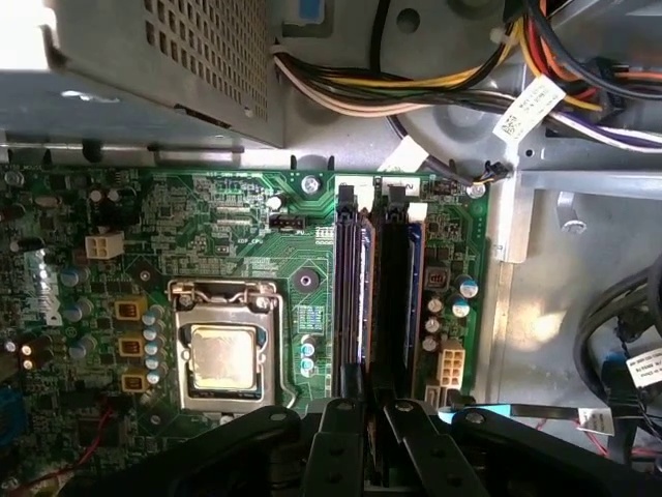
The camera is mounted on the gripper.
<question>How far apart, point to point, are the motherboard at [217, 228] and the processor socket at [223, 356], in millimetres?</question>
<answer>60 mm</answer>
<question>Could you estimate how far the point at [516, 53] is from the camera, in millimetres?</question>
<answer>167 mm</answer>
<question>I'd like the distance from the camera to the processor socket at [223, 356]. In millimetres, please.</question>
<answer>191 mm</answer>
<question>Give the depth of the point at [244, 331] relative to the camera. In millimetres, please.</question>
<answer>189 mm</answer>
